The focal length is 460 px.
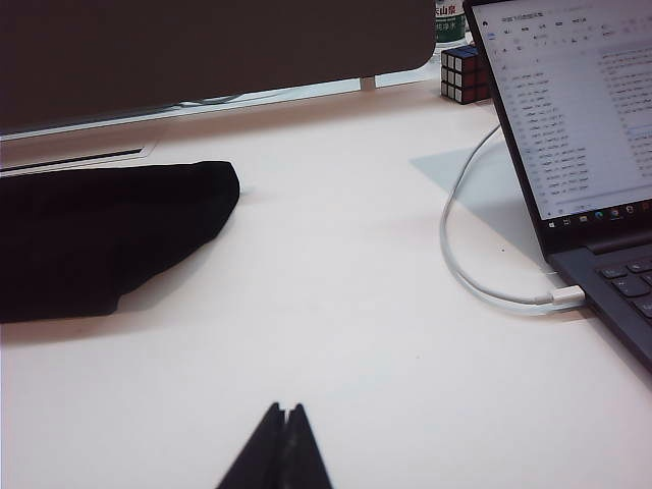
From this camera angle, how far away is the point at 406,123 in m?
0.570

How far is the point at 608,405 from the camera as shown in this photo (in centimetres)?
22.8

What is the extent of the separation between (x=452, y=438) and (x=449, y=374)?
3.8 cm

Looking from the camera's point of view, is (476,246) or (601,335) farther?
(476,246)

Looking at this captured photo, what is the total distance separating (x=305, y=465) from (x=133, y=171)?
42.8cm

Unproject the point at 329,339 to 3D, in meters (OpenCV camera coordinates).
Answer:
(-0.001, 0.060, 0.287)

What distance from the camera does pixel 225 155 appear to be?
0.556m

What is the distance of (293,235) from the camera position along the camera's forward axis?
392mm

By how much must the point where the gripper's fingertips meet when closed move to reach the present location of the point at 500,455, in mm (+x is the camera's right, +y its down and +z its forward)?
(87, 61, 119)

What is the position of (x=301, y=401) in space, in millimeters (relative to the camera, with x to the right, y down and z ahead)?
(-17, 86, 252)

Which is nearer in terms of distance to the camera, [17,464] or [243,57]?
[17,464]

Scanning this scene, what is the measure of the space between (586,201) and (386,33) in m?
0.430

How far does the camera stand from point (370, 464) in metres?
0.219

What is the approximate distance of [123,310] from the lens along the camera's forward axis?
337 millimetres

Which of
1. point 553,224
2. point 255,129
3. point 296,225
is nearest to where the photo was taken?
point 553,224

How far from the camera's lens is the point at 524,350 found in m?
0.262

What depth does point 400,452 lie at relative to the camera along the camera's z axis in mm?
221

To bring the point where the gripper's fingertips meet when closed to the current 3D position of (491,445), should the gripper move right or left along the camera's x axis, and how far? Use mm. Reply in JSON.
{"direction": "right", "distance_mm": 84}

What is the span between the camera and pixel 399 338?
11.06 inches

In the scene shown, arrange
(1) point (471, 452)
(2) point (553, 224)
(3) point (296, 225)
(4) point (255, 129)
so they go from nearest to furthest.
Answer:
(1) point (471, 452) < (2) point (553, 224) < (3) point (296, 225) < (4) point (255, 129)

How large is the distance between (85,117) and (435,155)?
55.1cm

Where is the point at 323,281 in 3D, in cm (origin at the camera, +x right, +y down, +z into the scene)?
(-0.6, 2.8, 33.6)

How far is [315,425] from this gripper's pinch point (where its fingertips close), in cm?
15.4

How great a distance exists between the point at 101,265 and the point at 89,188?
12.9 centimetres

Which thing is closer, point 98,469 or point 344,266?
point 98,469

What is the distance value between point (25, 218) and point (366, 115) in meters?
0.403

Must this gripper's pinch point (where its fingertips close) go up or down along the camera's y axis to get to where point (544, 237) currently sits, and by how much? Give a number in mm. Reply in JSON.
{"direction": "up", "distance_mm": 41}
